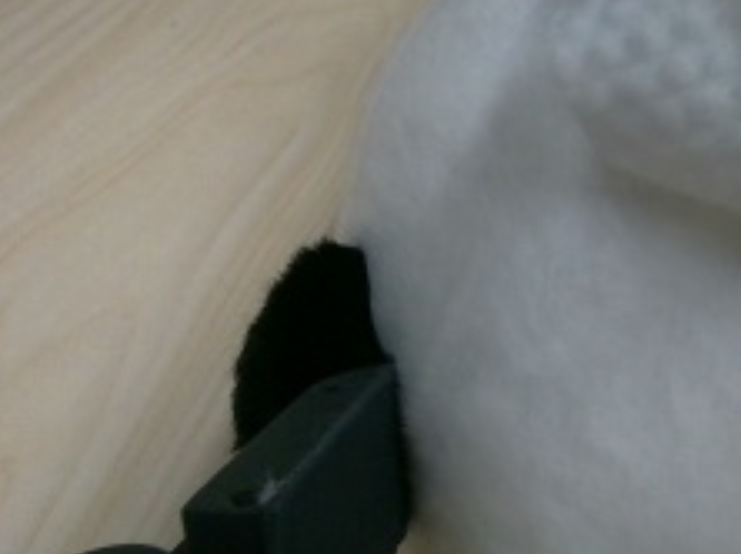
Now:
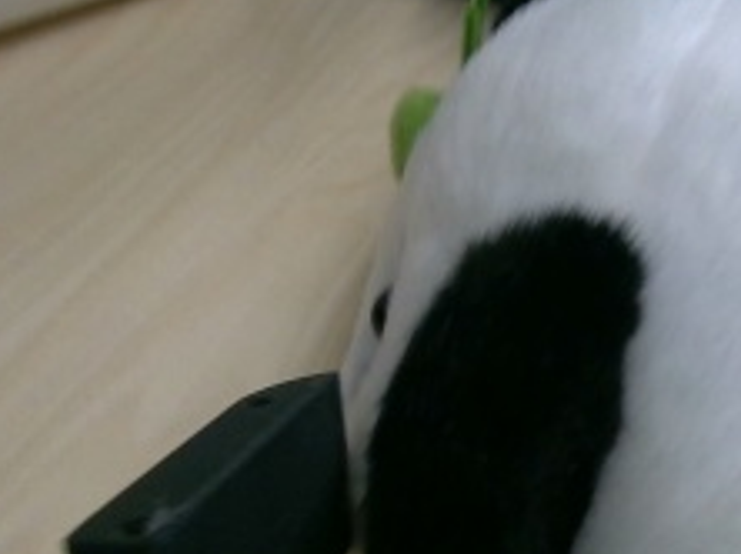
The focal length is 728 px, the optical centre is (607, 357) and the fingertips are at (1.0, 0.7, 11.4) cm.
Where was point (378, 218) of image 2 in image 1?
[309, 122]
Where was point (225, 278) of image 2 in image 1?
[119, 178]
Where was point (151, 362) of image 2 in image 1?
[24, 268]
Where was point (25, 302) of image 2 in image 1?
out of view
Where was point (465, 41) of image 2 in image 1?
out of view
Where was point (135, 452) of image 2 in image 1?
out of view
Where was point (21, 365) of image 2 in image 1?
out of view
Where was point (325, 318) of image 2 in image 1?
[237, 231]
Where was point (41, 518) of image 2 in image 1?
out of view
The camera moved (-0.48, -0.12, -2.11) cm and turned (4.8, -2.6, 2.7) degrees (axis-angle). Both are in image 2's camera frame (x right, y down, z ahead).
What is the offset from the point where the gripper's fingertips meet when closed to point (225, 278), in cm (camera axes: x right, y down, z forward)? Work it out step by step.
Match in image 1: (119, 178)
Lens distortion: small
Corrected for the turn = (119, 178) rotated by (-4.8, 2.6, -2.7) degrees = (166, 267)
Parallax in x = 166 - 225 = -59 px
Pixels from centre = 166 - 607 = -441 px
Depth = (focal length * move right - pixels from centre * move ahead) / parallax = (728 * (-0.48) - (-441) * (-2.11)) / (-59) = (-349.44 - 930.51) / (-59) = -1279.95 / (-59) = 21.7 cm
Right of the camera = (x - centre x) * depth / focal length = (225 - 607) * 21.7 / 728 = -11.4 cm
Down from the camera = (y - centre y) * depth / focal length = (278 - 357) * 21.7 / 728 = -2.4 cm
Offset = (right, down, depth) - fingertips = (-11.4, -2.4, 21.7) - (1.0, 0.7, 11.4) = (-12.4, -3.1, 10.3) cm
Would the fingertips close on that exact spot? no
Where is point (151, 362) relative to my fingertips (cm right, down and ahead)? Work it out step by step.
Match in image 1: (24, 268)
Lens distortion: small
Corrected for the turn = (24, 268) rotated by (-4.8, 2.6, -2.7) degrees = (77, 357)
Parallax in x = 77 - 151 = -74 px
Pixels from centre = 77 - 607 = -530 px
Depth = (focal length * move right - pixels from centre * move ahead) / parallax = (728 * (-0.48) - (-530) * (-2.11)) / (-74) = (-349.44 - 1118.3) / (-74) = -1467.74 / (-74) = 19.8 cm
Right of the camera = (x - centre x) * depth / focal length = (151 - 607) * 19.8 / 728 = -12.4 cm
Down from the camera = (y - centre y) * depth / focal length = (362 - 357) * 19.8 / 728 = 0.1 cm
Offset = (right, down, depth) - fingertips = (-12.4, 0.1, 19.8) - (1.0, 0.7, 11.4) = (-13.4, -0.6, 8.4) cm
Would the fingertips close on that exact spot? no
